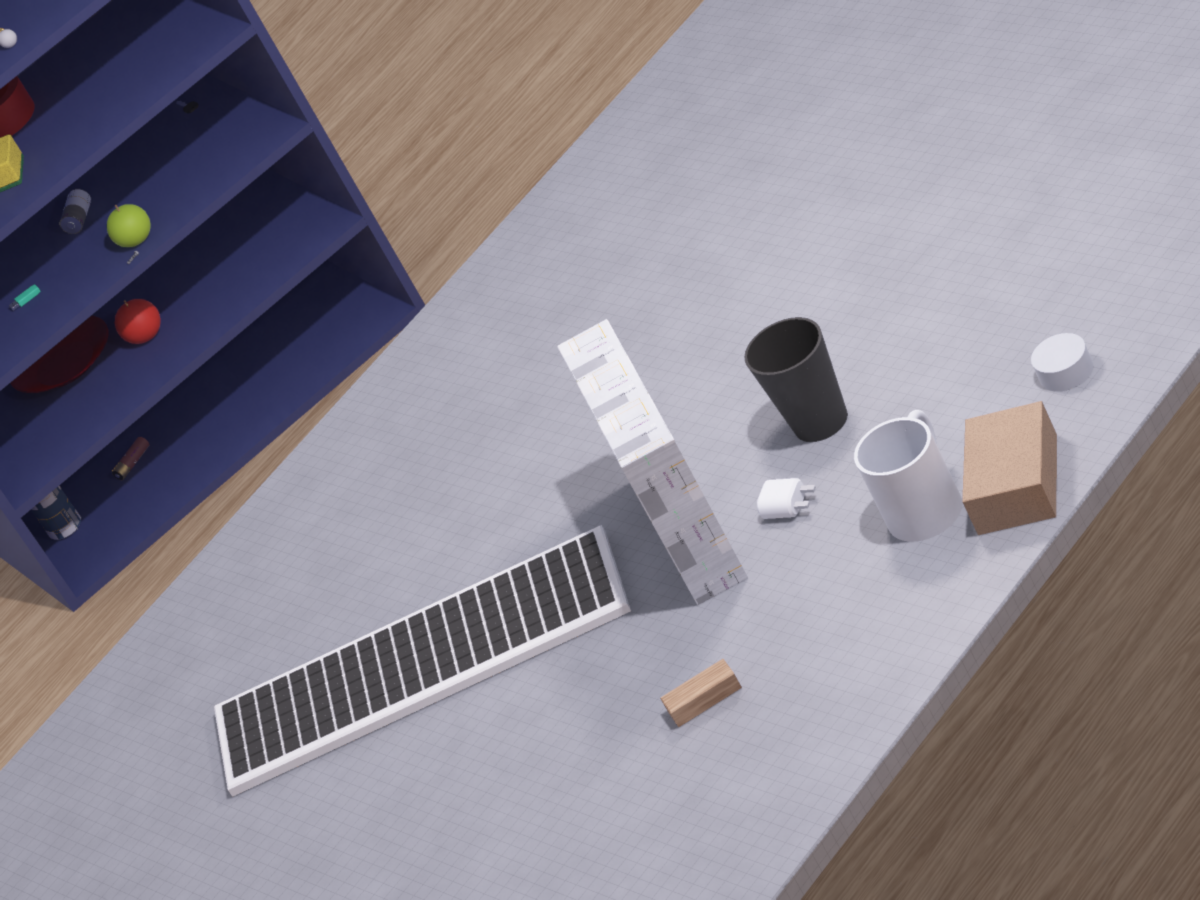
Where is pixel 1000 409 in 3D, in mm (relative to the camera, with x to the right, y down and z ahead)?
(389, -39, 3559)

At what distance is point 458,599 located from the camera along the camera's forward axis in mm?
3661

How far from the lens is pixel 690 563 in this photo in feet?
11.479

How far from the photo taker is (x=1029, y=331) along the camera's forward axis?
11.900ft

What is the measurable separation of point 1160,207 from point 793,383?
430 mm

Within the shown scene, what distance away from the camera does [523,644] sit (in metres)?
3.570

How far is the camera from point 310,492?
12.850 ft

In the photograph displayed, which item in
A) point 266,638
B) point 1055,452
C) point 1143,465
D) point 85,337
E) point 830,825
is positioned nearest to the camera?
point 830,825

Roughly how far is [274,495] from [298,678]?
329 millimetres

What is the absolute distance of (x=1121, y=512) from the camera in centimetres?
446.9

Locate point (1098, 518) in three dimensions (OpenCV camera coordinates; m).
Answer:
(0.609, 0.084, 4.478)

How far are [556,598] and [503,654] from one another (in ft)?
0.261

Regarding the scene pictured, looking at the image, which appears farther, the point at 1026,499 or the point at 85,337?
the point at 85,337

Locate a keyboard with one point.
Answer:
[419,660]

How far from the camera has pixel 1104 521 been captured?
14.666 feet

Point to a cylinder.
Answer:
(1062, 362)

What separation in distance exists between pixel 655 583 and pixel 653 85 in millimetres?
846

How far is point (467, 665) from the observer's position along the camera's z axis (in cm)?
357.6

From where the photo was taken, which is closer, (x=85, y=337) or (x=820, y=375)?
(x=820, y=375)
